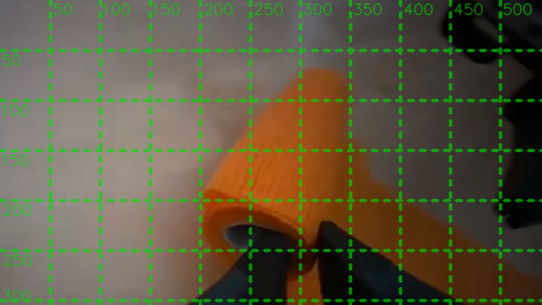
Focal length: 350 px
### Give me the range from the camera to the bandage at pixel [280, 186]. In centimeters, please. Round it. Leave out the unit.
10

